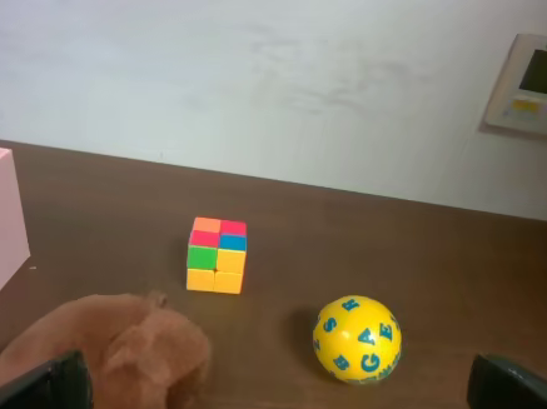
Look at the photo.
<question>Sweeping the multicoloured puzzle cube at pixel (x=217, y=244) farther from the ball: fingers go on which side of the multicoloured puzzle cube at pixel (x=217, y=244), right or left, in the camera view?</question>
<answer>right</answer>
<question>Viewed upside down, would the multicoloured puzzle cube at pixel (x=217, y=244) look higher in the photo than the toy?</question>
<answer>no</answer>
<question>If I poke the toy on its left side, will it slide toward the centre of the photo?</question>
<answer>yes</answer>
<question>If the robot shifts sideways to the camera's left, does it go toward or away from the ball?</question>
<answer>away from</answer>
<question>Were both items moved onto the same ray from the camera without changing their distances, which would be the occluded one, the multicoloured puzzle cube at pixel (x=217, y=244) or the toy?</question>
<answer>the multicoloured puzzle cube</answer>
